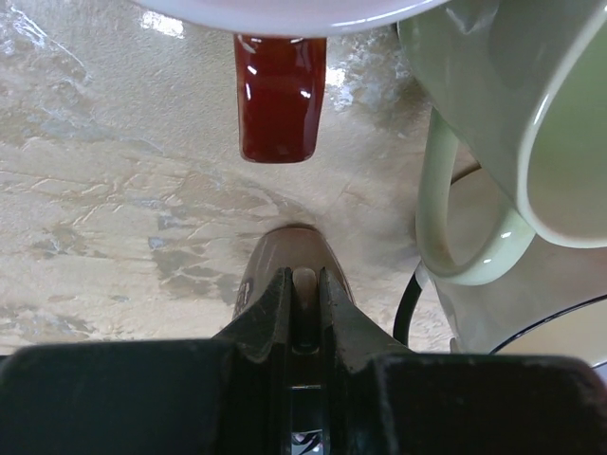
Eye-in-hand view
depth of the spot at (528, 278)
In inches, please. 6 inches
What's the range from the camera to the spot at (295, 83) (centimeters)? 7 centimeters
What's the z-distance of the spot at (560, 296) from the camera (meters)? 0.14 meters
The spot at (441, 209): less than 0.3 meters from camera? yes
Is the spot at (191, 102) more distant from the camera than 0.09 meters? yes
